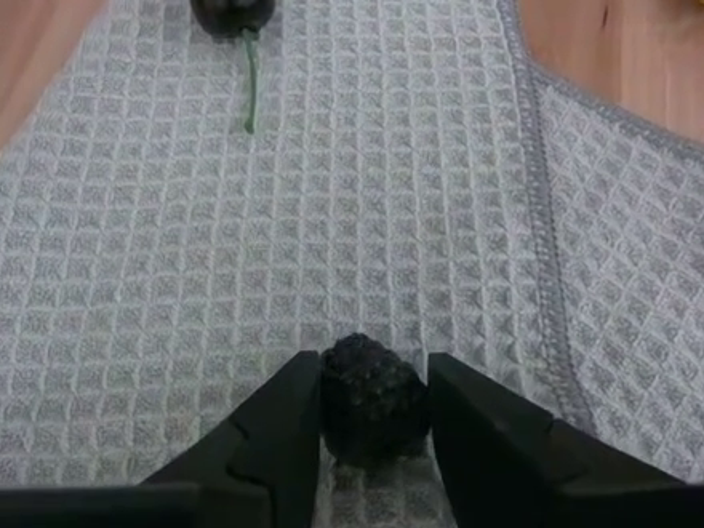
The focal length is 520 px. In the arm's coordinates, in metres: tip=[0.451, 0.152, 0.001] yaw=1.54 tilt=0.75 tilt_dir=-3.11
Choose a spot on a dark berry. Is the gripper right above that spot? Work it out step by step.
Dark berry: pixel (372, 402)
Going straight down, the gripper lands at: (387, 375)
Offset right in the image ≈ -0.004 m
Offset up in the image ≈ -0.008 m
Image right, in the arm's axes = (cos(yaw), sin(yaw)) = (cos(1.54), sin(1.54)) = (0.031, 1.000)
Image up, in the arm's axes = (-sin(yaw), cos(yaw)) = (-1.000, 0.031)
Move = offset right × image right + offset up × image up = -0.004 × (0.031, 1.000) + (-0.008) × (-1.000, 0.031) = (0.008, -0.004) m
Goal = tip + move = (0.451, 0.152) + (0.008, -0.004) = (0.459, 0.148) m
Length of the move = √(0.008² + (-0.004)²) = 0.009 m
Lined up (within 0.02 m)? 0.009 < 0.02, so yes
